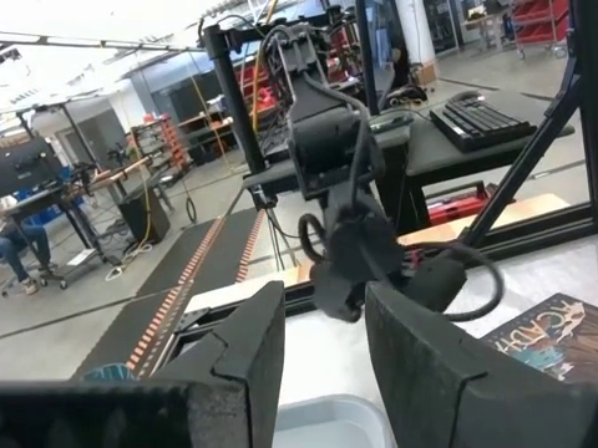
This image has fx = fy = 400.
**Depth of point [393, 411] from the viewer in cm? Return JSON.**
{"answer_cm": 8.3}

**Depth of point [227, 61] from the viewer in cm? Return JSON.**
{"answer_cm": 113.1}

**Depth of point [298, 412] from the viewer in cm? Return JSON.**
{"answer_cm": 51.3}

